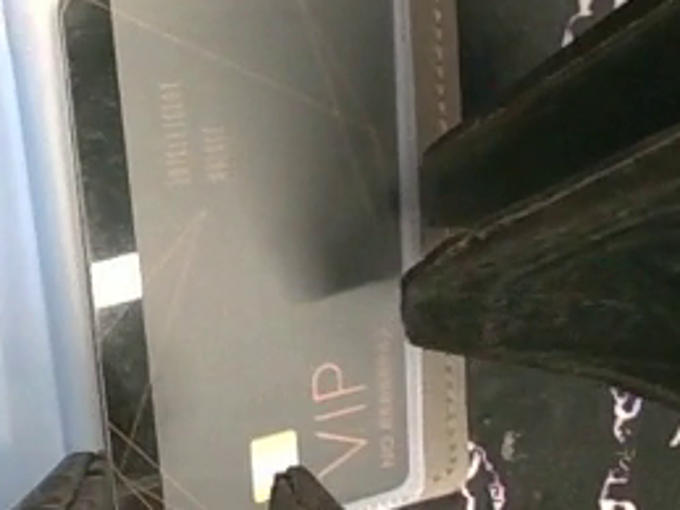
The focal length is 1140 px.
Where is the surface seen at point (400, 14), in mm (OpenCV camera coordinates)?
(9, -37, 182)

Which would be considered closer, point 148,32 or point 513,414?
point 148,32

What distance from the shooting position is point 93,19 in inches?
6.08

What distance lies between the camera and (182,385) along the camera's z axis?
170mm

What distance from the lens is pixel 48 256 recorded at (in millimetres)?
154

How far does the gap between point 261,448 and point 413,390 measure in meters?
0.03

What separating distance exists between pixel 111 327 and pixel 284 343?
3.0 cm

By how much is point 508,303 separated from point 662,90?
0.118ft

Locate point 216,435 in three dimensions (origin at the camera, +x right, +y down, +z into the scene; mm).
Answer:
(-19, 28, 175)

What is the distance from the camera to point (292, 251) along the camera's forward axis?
0.582ft

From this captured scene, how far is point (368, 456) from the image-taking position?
0.19m

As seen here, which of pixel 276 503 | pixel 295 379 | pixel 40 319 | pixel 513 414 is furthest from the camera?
pixel 513 414

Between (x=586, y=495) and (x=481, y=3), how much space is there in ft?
0.34

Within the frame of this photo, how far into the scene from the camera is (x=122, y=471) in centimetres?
16.7

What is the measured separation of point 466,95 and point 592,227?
65 millimetres

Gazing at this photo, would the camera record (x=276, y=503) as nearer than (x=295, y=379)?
Yes

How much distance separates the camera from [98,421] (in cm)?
16.3

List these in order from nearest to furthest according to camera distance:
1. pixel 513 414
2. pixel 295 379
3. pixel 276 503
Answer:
1. pixel 276 503
2. pixel 295 379
3. pixel 513 414

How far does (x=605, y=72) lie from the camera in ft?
0.54

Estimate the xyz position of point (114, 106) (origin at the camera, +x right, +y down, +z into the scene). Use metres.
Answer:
(-0.032, -0.021, 0.158)

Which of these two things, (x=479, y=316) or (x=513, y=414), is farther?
(x=513, y=414)

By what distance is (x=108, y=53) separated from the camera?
0.16m
